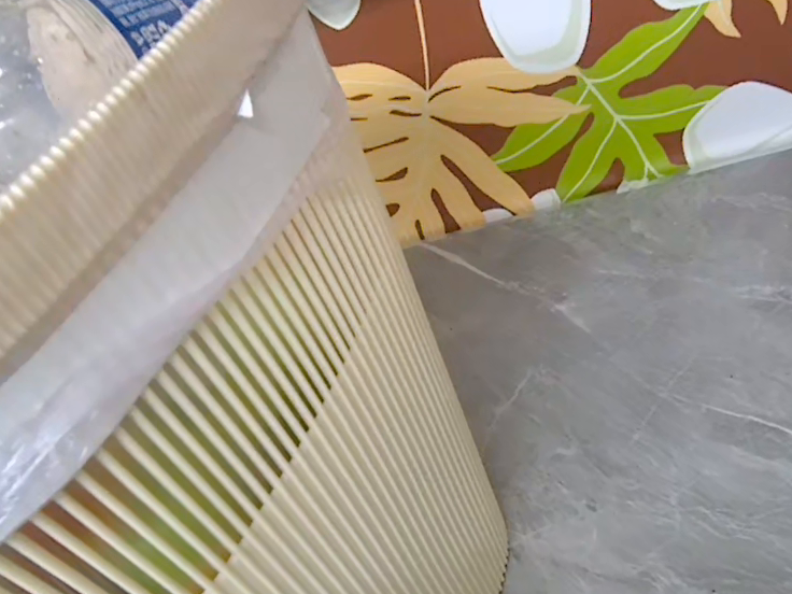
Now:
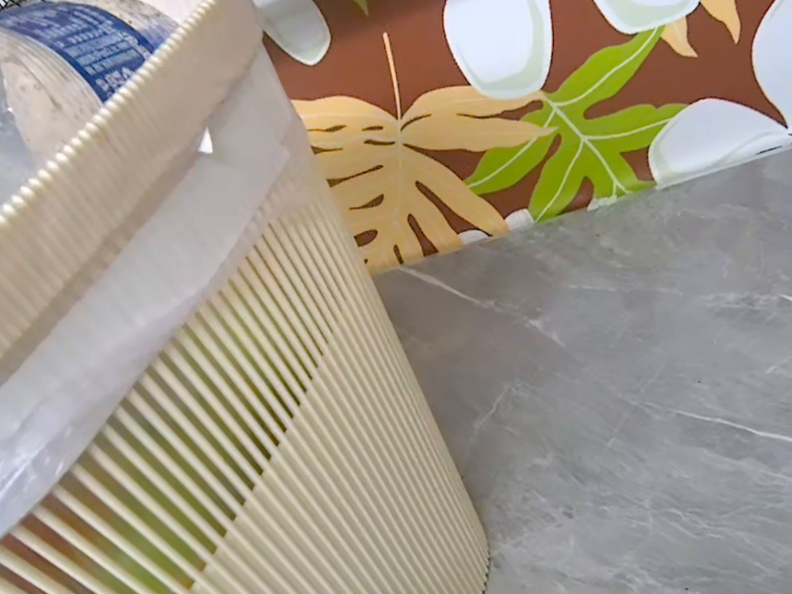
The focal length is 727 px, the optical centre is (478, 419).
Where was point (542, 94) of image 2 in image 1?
[577, 69]
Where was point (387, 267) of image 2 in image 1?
[409, 243]
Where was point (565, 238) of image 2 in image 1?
[593, 221]
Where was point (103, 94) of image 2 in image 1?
[139, 48]
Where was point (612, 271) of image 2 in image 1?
[642, 257]
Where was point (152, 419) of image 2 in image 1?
[180, 401]
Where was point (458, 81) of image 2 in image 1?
[491, 52]
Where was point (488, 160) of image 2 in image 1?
[516, 137]
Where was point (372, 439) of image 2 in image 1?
[401, 426]
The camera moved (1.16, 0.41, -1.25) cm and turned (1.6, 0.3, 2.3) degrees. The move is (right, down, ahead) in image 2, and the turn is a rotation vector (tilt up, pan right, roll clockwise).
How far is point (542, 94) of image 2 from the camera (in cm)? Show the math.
Same point in image 1: (577, 69)
Lens distortion: small, but non-square pixels can throw off triangulation
Depth by eye ≈ 57.5 cm
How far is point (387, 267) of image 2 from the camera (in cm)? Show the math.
Same point in image 1: (409, 243)
Lens distortion: small, but non-square pixels can throw off triangulation
Depth by eye ≈ 69.0 cm
